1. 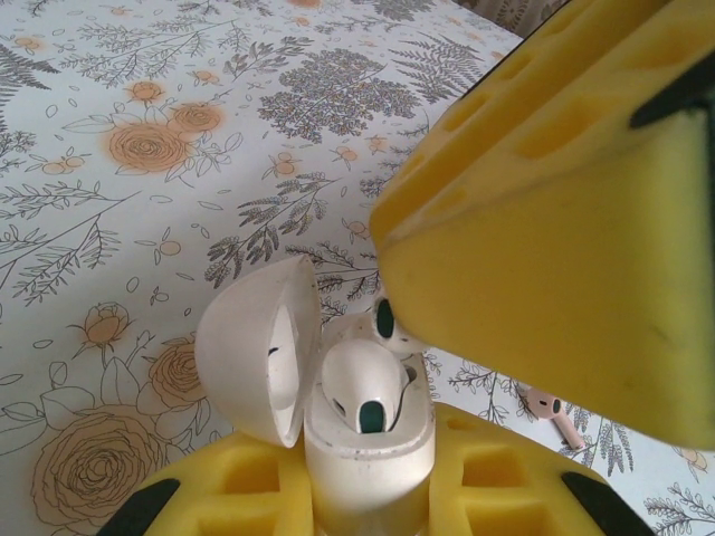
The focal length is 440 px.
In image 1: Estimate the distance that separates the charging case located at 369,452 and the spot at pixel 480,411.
Estimated: 15.3 centimetres.
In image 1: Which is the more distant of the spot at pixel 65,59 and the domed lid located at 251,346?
The spot at pixel 65,59.
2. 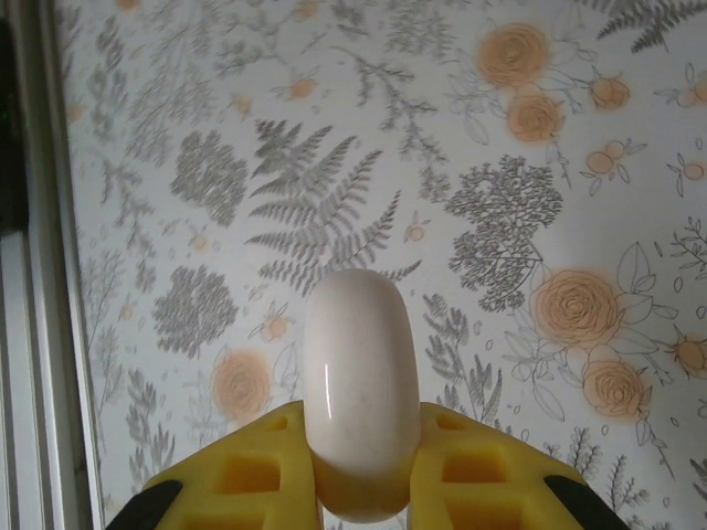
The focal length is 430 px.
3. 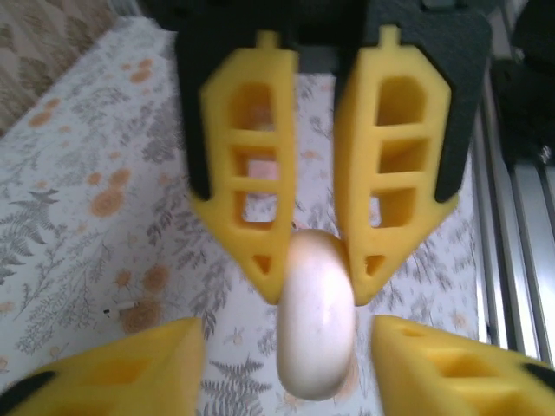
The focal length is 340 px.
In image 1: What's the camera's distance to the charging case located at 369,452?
That's 5.8 centimetres.
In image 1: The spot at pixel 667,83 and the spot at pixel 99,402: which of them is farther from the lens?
The farther one is the spot at pixel 99,402.
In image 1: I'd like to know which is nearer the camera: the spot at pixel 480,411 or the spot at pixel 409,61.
The closer one is the spot at pixel 480,411.
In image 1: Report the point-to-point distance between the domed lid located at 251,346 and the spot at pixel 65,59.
31.5 centimetres or so.
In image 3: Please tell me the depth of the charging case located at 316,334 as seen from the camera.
Roughly 8.0 centimetres from the viewpoint.
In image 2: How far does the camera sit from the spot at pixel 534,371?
It's 21.9 centimetres away.
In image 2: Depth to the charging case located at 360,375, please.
Roughly 7.1 centimetres.
